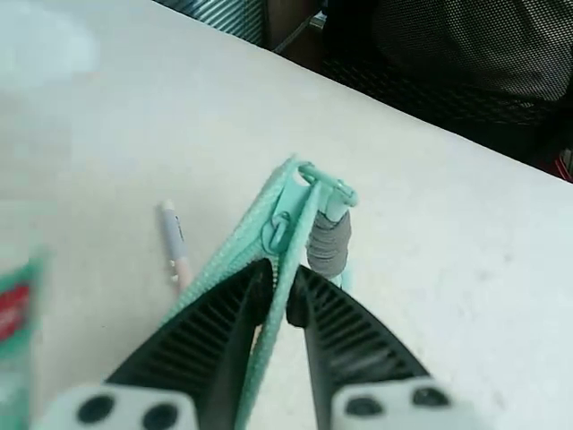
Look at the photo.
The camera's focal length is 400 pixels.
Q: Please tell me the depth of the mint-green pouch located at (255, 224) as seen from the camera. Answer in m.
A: approximately 0.146 m
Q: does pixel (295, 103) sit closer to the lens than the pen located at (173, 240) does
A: no
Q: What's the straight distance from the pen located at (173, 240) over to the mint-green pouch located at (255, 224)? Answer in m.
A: approximately 0.199 m
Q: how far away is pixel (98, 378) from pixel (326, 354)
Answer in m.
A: approximately 0.242 m
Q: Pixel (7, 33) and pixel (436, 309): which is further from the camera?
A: pixel (7, 33)
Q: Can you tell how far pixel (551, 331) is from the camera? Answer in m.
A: approximately 0.329 m
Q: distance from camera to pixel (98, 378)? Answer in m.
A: approximately 0.275 m
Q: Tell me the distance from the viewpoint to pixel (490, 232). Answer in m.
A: approximately 0.369 m
